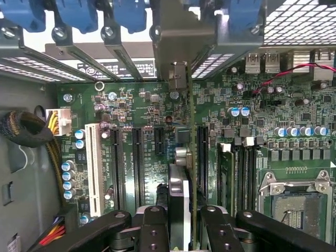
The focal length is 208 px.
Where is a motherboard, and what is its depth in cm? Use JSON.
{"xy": [131, 105], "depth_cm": 19.5}
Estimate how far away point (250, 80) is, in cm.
19.4
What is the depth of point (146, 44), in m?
0.10
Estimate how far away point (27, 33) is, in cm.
8.4
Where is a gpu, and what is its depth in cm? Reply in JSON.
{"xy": [181, 173], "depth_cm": 12.8}
